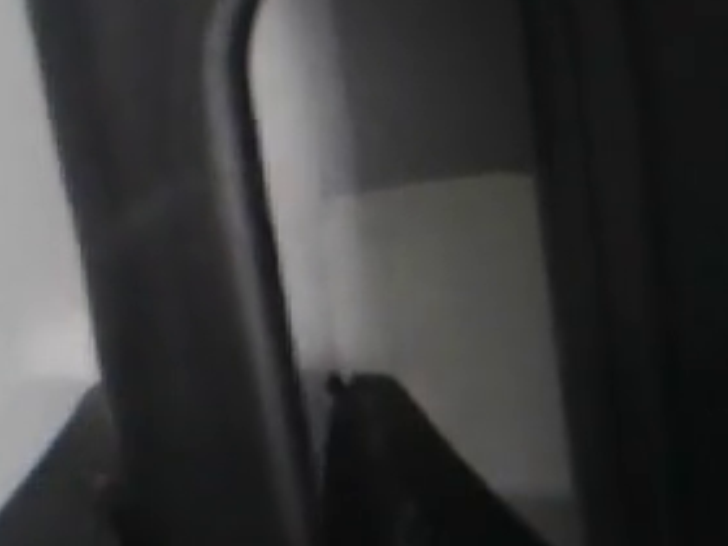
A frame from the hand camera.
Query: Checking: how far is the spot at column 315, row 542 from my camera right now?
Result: roughly 90 millimetres
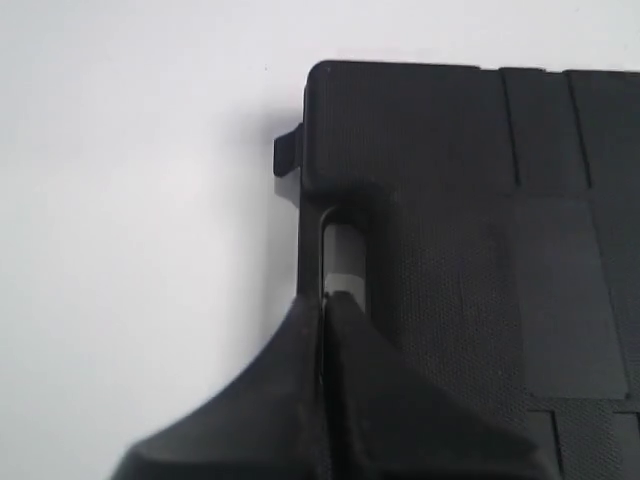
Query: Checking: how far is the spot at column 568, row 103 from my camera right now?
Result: roughly 271 millimetres
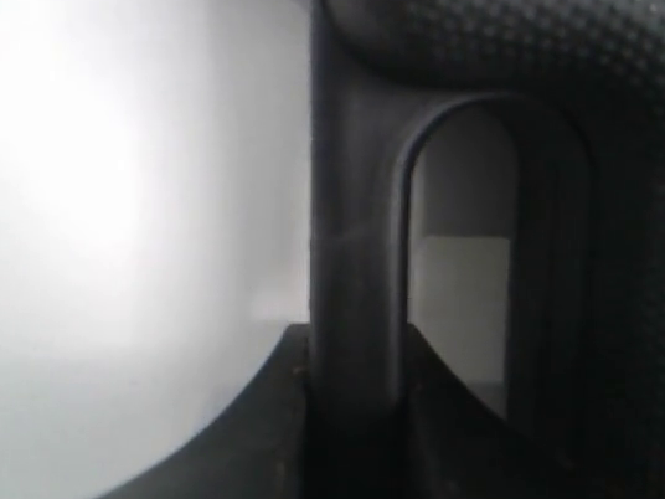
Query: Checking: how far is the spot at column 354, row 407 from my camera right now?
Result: roughly 87 millimetres
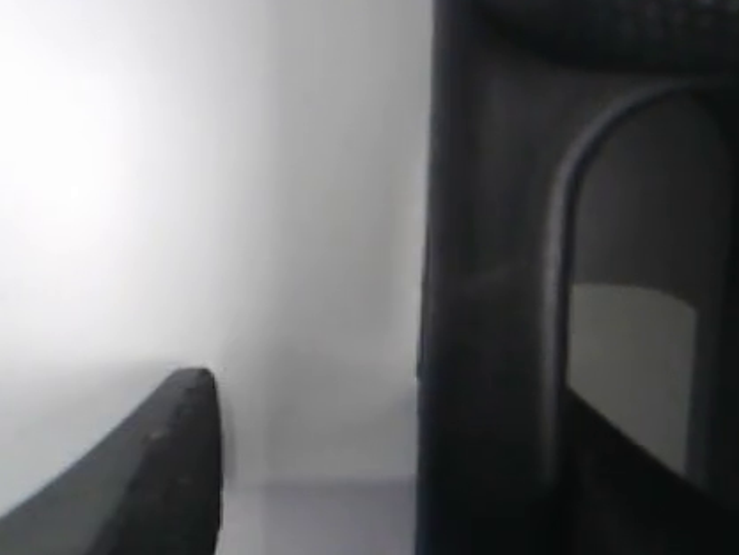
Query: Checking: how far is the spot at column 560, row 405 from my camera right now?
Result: roughly 90 millimetres
